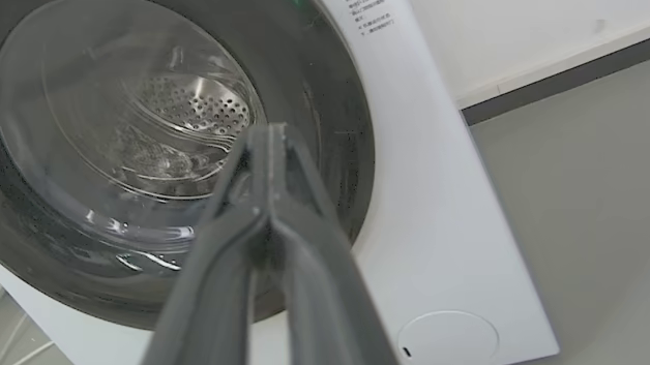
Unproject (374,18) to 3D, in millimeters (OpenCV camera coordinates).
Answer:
(41, -140, 426)

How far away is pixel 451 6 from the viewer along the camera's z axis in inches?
38.91

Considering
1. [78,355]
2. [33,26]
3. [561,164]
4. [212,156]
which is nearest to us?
[33,26]

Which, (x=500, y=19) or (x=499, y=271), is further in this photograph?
(x=500, y=19)

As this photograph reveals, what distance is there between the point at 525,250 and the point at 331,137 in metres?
0.489

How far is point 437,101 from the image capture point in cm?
46.7

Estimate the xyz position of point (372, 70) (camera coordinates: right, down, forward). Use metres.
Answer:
(0.041, -0.100, 0.453)

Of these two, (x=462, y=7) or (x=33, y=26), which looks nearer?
(x=33, y=26)

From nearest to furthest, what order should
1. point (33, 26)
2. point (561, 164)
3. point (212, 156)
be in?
point (33, 26) → point (212, 156) → point (561, 164)

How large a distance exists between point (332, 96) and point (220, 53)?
0.432ft

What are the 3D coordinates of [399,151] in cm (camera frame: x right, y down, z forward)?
(6.9, -3.1, 49.9)

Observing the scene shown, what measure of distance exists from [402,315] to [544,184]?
0.430 m

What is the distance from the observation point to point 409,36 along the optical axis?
433mm

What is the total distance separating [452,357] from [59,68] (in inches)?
22.12

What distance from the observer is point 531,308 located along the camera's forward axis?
1.994ft

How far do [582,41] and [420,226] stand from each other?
69.2 cm

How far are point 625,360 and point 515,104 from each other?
0.578 metres

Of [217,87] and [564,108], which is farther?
[564,108]

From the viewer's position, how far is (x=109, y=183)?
59.5 centimetres

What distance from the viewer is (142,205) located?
610mm

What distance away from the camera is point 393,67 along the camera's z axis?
45.1 centimetres

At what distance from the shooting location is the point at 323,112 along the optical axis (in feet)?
1.447

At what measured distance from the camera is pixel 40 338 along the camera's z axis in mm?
1242
